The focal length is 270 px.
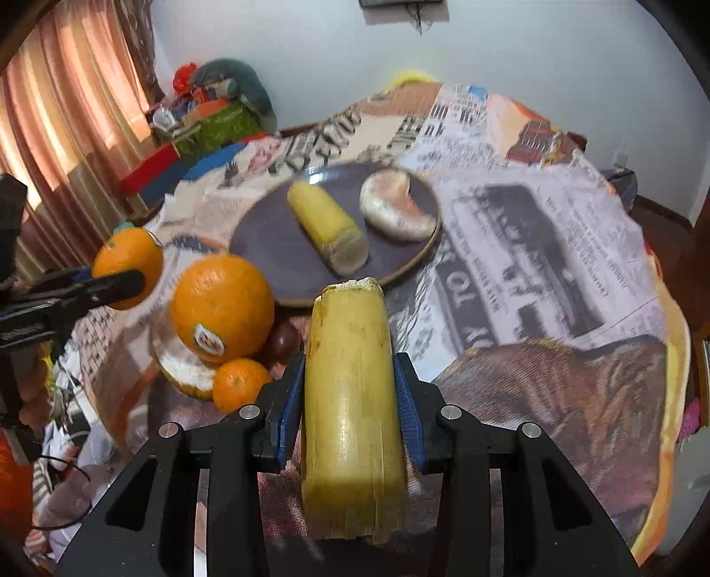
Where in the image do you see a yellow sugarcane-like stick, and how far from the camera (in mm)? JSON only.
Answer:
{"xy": [351, 400], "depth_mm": 91}

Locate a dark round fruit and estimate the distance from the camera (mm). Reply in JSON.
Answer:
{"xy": [282, 344], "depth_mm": 162}

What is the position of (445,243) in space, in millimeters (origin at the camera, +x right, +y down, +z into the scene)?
(77, -40, 203)

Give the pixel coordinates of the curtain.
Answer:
[67, 111]

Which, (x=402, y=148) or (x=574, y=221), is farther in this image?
(x=402, y=148)

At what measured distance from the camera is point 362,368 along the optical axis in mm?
99

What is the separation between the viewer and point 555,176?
250 millimetres

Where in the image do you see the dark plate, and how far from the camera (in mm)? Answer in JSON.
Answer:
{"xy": [266, 249], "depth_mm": 241}

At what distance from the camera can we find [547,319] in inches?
5.78

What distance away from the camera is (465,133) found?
0.391 m

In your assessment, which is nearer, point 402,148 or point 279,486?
point 279,486

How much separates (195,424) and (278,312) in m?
0.099

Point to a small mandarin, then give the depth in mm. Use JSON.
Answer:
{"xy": [240, 384], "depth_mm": 135}

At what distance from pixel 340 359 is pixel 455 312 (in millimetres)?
94

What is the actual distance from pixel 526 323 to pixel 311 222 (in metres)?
0.171

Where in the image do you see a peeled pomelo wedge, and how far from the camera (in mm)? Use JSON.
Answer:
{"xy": [184, 371], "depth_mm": 154}

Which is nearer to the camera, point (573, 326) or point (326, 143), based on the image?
point (573, 326)

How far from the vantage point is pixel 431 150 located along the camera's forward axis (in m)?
0.363

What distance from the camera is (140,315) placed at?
0.222m

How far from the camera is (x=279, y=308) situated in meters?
0.195

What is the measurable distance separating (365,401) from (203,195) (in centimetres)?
44.5

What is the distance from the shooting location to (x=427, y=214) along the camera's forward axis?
20.6 cm

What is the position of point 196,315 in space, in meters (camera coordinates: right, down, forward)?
(-0.081, 0.011, 0.132)
